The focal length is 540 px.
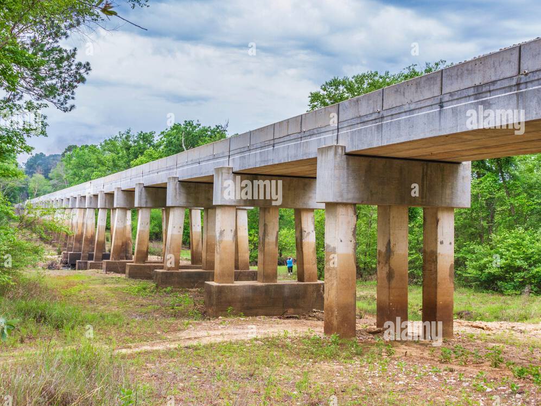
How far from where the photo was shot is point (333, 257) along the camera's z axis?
40.2ft

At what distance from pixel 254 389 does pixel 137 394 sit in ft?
7.13

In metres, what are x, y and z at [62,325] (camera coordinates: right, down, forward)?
(-4.99, 2.94, 12.74)

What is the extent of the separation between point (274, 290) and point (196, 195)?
7.16m

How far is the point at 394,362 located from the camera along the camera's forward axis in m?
10.5

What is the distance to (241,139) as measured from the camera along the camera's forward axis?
1700 centimetres

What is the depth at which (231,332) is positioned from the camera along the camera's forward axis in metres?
13.8

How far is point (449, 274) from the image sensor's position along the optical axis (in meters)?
13.4

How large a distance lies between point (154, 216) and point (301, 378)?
43639 mm

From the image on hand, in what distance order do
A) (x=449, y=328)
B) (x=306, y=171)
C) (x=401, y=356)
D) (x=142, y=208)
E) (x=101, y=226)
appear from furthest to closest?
1. (x=101, y=226)
2. (x=142, y=208)
3. (x=306, y=171)
4. (x=449, y=328)
5. (x=401, y=356)

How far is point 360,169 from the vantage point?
40.3 ft

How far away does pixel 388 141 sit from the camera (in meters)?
10.9

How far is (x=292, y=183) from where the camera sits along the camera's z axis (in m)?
18.3

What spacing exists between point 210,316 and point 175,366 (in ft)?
24.3

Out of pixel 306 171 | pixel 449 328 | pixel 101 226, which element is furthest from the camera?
pixel 101 226

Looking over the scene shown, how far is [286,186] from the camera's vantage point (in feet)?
59.8

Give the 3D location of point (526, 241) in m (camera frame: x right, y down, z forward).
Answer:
(11.11, 1.69, 23.78)

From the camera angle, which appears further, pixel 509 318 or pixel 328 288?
pixel 509 318

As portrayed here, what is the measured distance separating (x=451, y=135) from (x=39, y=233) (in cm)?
1095

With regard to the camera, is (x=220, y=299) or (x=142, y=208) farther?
(x=142, y=208)

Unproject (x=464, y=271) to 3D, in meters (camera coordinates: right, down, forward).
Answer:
(9.60, 3.40, 26.96)

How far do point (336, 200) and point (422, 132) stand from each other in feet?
9.01

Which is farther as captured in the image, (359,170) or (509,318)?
(509,318)
